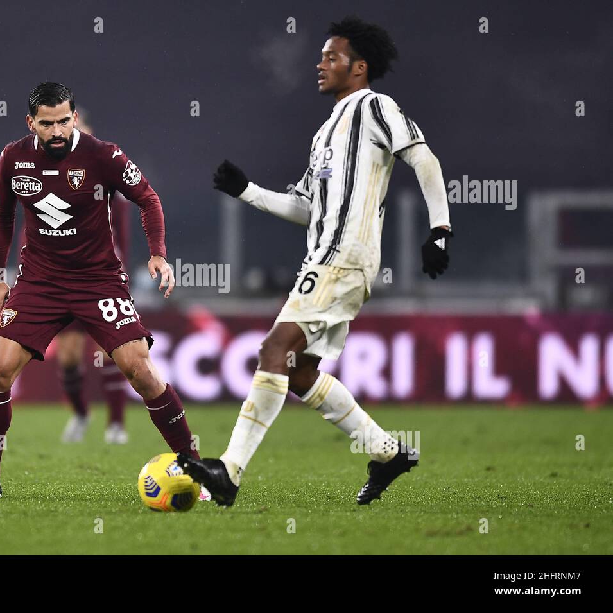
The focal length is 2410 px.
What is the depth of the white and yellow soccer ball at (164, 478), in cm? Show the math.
Edge pixels: (137, 487), (200, 487)
Physical span ≈ 23.8 cm
Span in pixels = 200 - 137 = 63 px
Distance from the camera = focal length * physical span / span in pixels = 2410 * 23.8 / 63 = 910.4 cm
